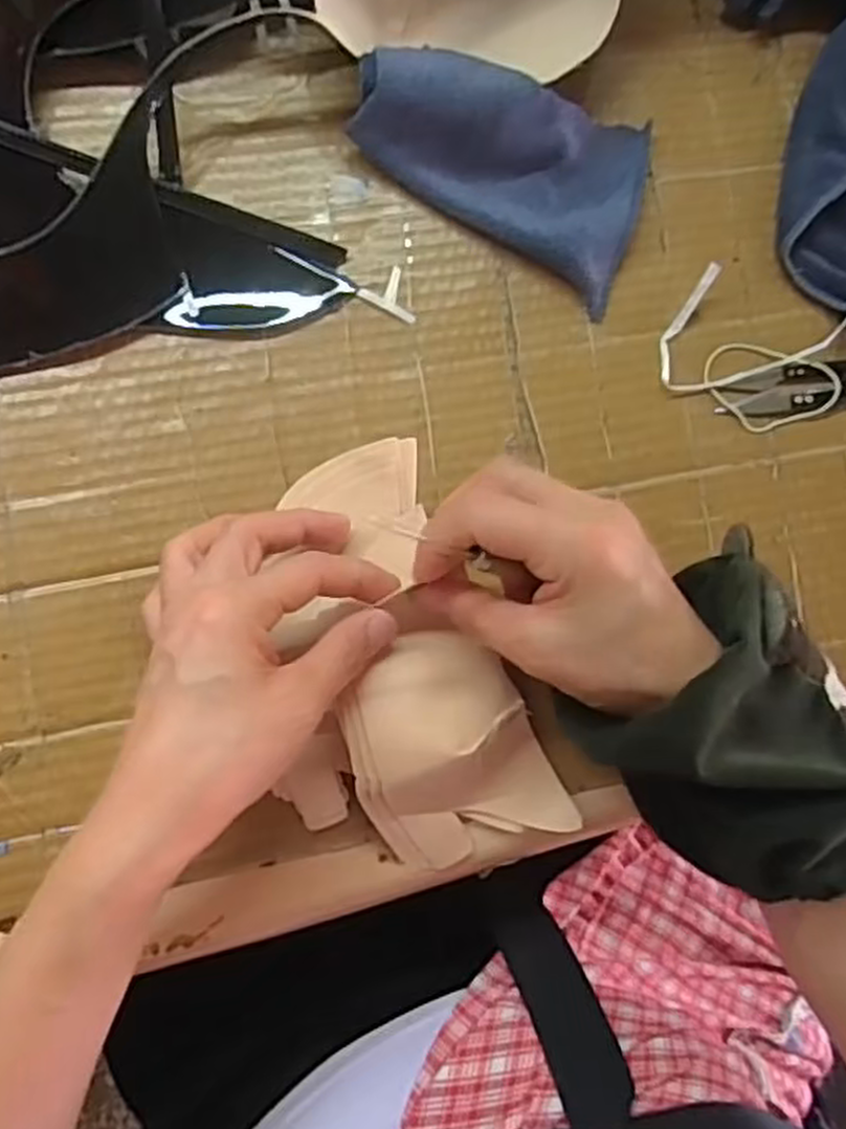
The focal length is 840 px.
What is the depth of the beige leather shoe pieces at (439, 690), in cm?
36.0
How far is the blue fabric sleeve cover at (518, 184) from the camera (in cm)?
38.6
